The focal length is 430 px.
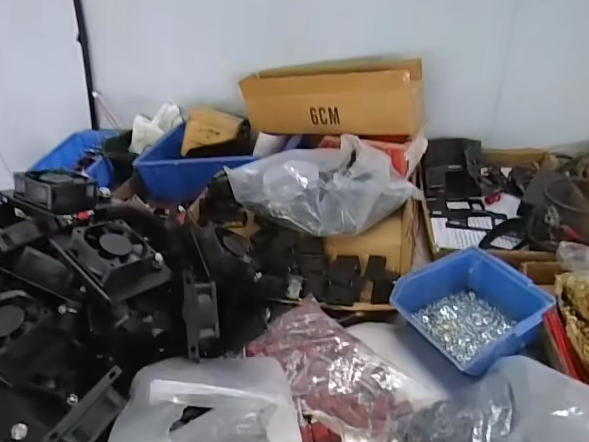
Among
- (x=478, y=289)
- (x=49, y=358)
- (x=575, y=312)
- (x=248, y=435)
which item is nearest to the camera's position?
(x=248, y=435)

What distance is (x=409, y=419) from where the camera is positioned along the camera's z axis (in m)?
0.402

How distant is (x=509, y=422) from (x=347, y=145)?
36.0 cm

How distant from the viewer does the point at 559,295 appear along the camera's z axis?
509mm

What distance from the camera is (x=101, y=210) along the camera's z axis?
52.4 centimetres

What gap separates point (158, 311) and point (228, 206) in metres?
0.236

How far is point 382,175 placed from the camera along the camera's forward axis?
0.538m

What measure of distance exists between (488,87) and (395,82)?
0.727ft

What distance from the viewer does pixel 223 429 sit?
1.248ft

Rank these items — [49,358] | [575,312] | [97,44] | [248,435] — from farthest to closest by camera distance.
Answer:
[97,44], [575,312], [49,358], [248,435]

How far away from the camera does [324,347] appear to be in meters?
0.463

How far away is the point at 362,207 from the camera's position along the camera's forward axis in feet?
1.796

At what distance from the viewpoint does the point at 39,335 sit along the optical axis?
1.354ft

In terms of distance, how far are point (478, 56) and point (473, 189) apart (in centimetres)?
24.0

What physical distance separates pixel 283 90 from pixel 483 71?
0.360 m

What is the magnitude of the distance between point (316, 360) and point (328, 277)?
4.87 inches

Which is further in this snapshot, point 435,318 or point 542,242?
point 542,242

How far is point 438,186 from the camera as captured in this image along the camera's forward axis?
746 millimetres

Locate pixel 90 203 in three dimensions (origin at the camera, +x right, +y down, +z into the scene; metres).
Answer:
(-0.230, -0.020, 0.499)

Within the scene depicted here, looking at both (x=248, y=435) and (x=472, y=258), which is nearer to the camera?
(x=248, y=435)

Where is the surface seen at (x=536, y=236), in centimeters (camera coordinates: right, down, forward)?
(34.3, 2.2, 60.2)

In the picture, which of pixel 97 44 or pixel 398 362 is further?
pixel 97 44

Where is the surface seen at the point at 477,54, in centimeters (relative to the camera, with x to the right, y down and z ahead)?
(32.7, -29.6, 76.6)
